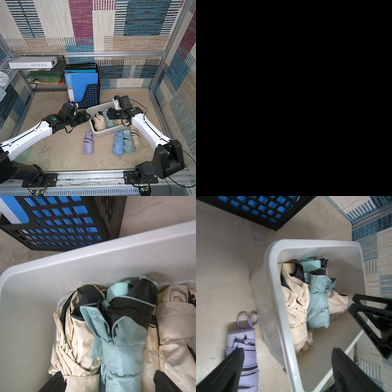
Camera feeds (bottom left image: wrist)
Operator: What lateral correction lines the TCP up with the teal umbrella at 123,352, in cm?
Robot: 1.6 centimetres right
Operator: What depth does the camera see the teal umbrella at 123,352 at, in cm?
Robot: 15.0 centimetres
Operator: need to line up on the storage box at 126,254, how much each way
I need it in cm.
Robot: 1.7 centimetres right; 7.5 centimetres up
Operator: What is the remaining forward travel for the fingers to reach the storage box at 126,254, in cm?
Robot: 8.6 centimetres
